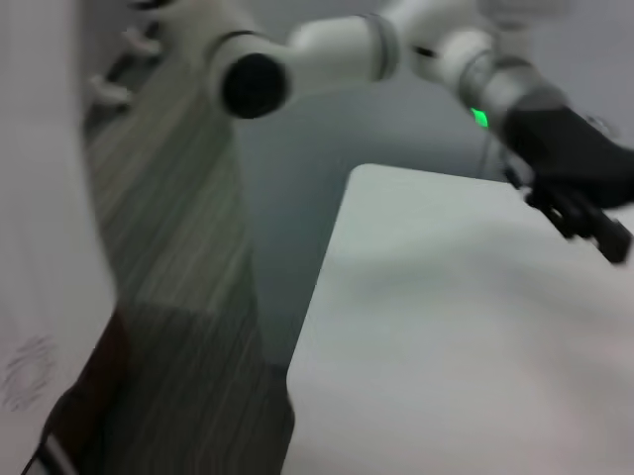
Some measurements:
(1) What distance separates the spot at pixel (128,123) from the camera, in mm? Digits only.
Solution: 2169
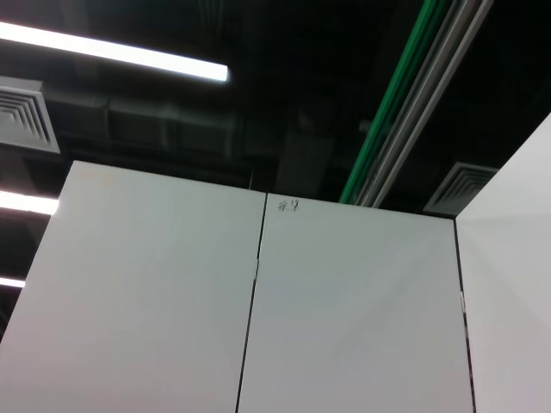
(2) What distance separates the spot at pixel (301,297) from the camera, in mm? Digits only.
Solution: 919
